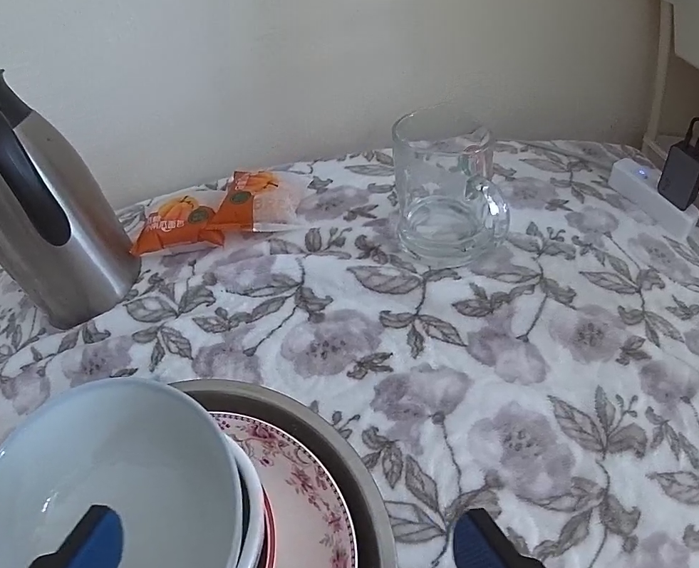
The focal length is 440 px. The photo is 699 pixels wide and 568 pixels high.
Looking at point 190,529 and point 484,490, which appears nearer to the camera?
point 190,529

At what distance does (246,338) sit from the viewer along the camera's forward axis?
0.346 meters

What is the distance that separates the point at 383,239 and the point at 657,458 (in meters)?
0.294

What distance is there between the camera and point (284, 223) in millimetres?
418

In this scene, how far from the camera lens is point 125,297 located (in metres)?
0.404

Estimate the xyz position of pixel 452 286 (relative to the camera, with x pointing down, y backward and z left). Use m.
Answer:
(0.000, -0.349, -0.083)

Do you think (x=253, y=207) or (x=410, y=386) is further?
(x=253, y=207)

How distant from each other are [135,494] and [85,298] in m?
0.302

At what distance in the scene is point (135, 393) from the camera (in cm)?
15.0

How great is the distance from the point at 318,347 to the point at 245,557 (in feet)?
0.713

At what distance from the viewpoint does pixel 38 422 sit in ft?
0.452

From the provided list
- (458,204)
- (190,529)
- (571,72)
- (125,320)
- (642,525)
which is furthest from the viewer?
(571,72)

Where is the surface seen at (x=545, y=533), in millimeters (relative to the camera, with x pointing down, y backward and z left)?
(141, -217, -127)

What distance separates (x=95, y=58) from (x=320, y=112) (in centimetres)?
28.5

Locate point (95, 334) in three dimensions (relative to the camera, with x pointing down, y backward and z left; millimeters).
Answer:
(39, -367, 241)

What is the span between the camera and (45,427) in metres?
0.139

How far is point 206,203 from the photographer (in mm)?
436

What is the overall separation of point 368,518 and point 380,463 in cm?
7.7

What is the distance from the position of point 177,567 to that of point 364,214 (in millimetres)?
375

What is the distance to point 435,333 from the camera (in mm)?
329

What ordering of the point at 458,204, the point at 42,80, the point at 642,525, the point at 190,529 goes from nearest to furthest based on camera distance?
the point at 190,529 → the point at 642,525 → the point at 458,204 → the point at 42,80

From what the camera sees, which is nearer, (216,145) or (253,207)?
(253,207)

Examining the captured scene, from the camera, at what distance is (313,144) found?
558mm
